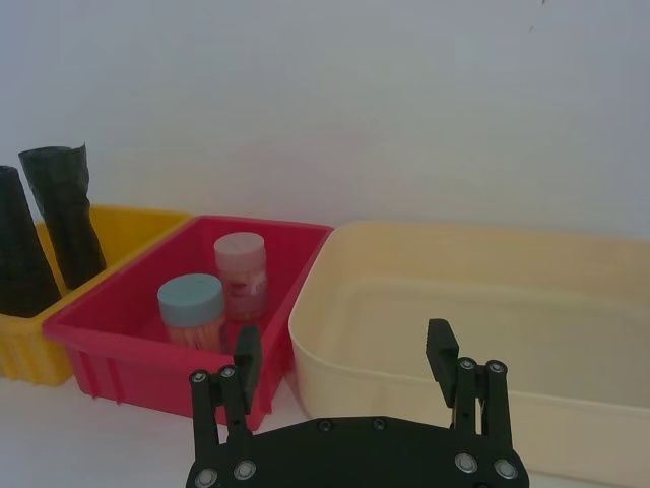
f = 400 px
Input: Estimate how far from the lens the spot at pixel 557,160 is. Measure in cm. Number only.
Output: 40.4
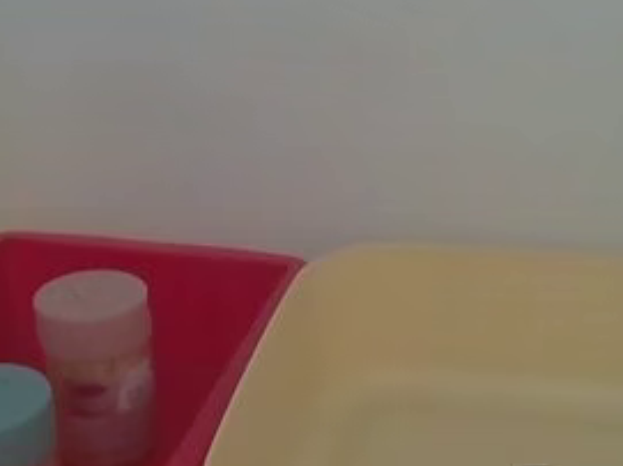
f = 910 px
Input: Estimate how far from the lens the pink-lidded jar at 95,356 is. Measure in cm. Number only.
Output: 37.4
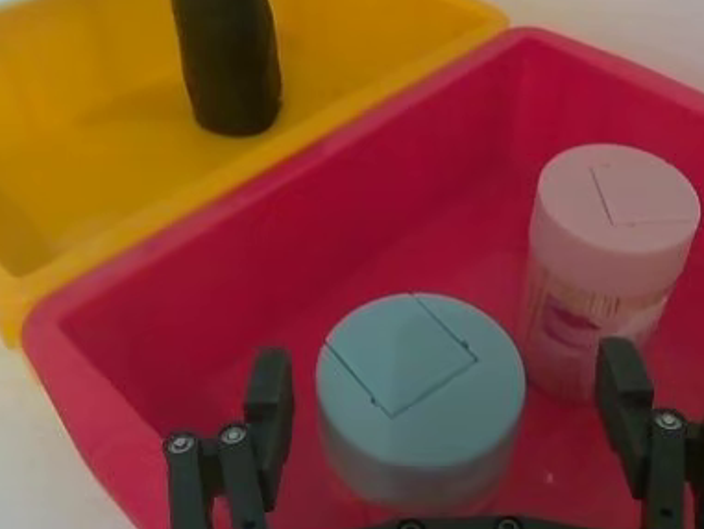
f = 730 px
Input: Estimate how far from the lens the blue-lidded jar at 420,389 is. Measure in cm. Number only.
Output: 16.7
